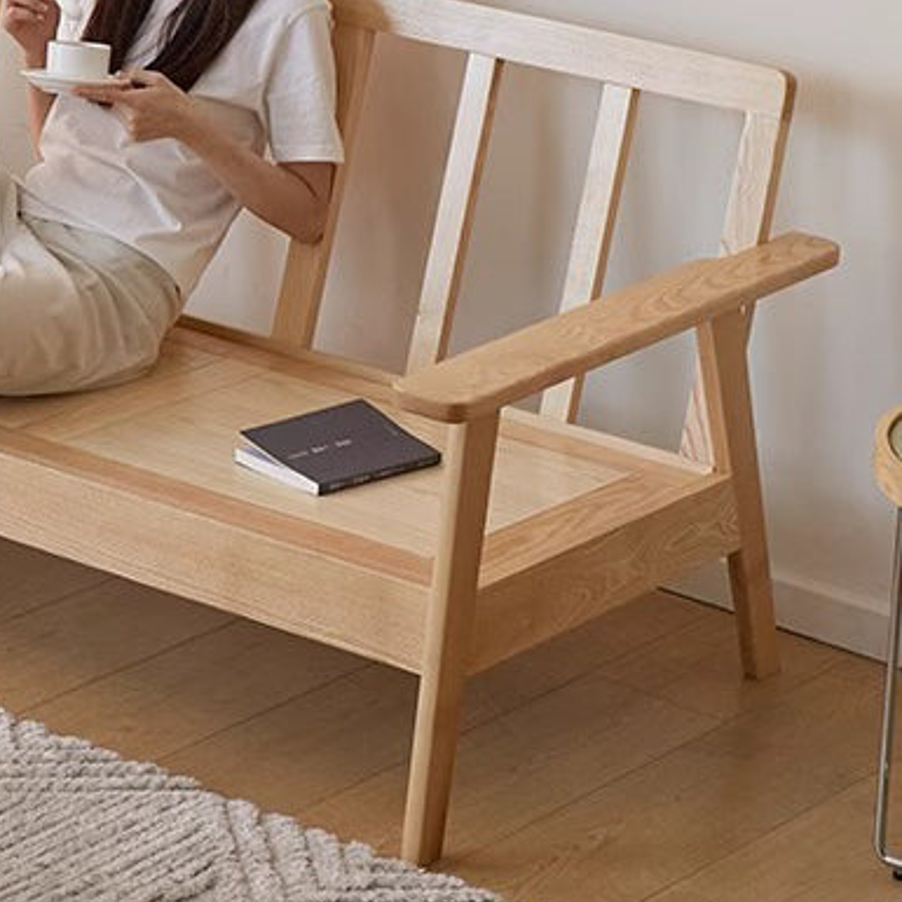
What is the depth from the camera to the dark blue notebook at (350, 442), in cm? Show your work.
Edges: (235, 448), (440, 458)
Actual size across the view ≈ 21.4 cm
Size in the image = √((440 − 235)² + (458 − 448)²) = 205 px
Focal length ≈ 3070 px
Distance from the camera = focal length × actual size ÷ size in the image = 3070 × 21.4 ÷ 205 = 320.5 cm
